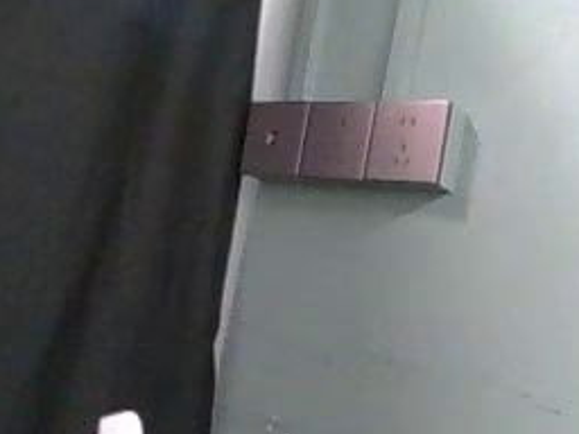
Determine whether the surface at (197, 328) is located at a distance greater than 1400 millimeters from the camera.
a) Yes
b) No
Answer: b) No
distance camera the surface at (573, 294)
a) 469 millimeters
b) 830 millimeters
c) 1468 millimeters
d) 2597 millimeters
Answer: b) 830 millimeters
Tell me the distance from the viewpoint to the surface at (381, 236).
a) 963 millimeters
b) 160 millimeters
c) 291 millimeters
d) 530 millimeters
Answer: a) 963 millimeters
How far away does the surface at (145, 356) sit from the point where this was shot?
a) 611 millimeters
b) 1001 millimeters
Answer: b) 1001 millimeters
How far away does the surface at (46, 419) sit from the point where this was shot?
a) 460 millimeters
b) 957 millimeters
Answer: b) 957 millimeters
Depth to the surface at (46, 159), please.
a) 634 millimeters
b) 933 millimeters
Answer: b) 933 millimeters
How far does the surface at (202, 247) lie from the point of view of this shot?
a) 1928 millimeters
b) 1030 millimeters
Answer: b) 1030 millimeters
